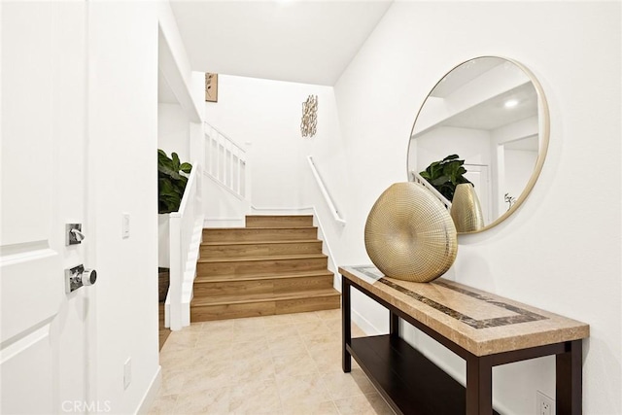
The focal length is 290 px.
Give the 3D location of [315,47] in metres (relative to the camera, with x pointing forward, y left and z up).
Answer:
(2.64, -0.04, 1.44)

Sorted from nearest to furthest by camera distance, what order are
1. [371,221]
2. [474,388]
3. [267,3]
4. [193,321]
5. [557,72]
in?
[474,388]
[557,72]
[371,221]
[267,3]
[193,321]

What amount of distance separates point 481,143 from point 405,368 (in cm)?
125

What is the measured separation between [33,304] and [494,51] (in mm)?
1872

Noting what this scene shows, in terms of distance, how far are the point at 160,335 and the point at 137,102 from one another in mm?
1967

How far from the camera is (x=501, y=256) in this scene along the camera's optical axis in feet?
4.23

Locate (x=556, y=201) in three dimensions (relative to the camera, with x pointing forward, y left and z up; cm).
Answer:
(107, -89, 2)

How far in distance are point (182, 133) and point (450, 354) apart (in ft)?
13.6

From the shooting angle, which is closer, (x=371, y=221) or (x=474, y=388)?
(x=474, y=388)

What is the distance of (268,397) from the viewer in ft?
5.55

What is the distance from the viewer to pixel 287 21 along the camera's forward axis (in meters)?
2.30

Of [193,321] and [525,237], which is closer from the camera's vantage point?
[525,237]

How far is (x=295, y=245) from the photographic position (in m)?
3.78

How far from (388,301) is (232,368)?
1.26 m

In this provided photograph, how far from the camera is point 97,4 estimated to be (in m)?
1.08

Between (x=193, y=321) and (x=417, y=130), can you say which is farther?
(x=193, y=321)

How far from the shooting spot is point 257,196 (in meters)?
5.11

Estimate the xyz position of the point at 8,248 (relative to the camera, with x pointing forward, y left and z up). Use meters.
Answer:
(0.66, 0.68, -0.09)

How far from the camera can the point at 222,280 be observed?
3096 millimetres

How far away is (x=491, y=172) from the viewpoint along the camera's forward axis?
1351mm

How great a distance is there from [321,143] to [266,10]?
6.45 feet

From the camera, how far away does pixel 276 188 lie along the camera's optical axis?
5180 mm

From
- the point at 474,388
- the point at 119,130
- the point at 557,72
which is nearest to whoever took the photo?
the point at 474,388
